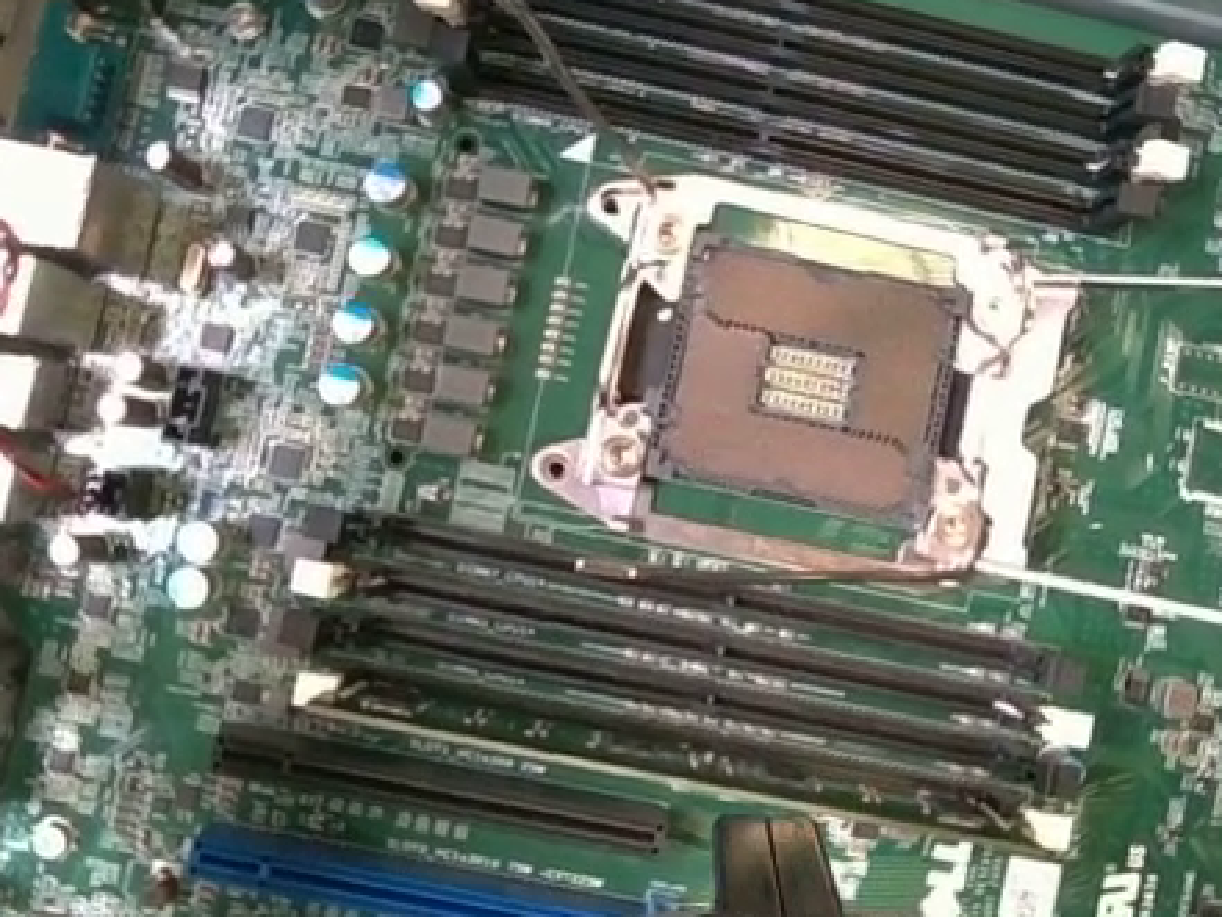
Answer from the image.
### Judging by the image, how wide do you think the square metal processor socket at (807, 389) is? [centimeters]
5.7

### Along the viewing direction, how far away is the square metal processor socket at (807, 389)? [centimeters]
22.8

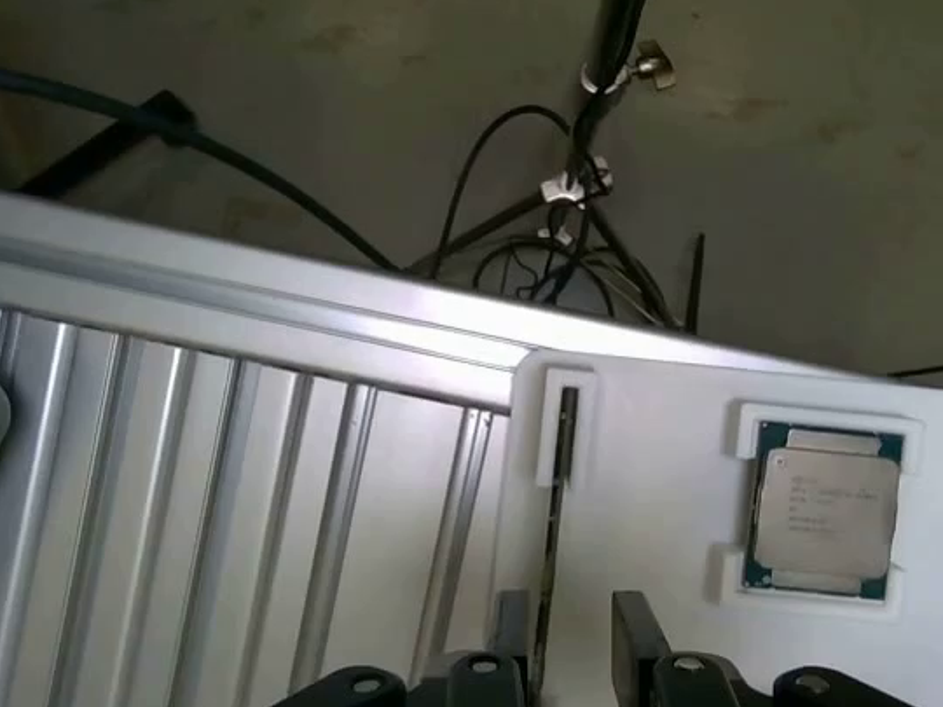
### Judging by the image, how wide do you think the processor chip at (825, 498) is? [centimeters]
4.3

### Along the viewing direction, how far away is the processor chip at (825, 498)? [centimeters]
21.0

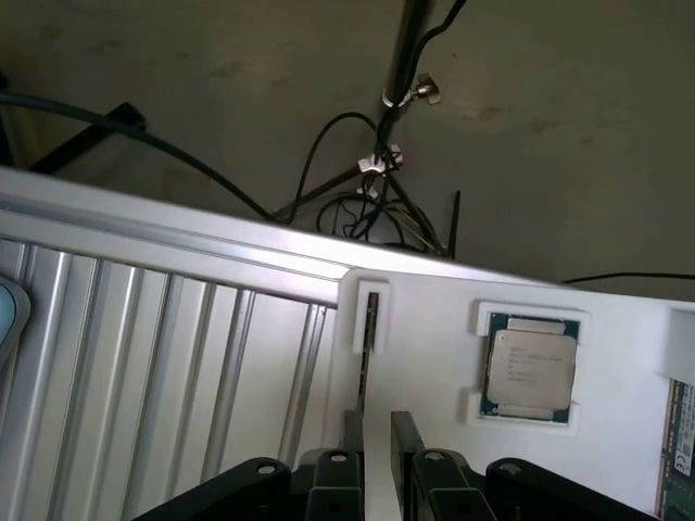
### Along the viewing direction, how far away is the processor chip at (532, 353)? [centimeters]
21.2

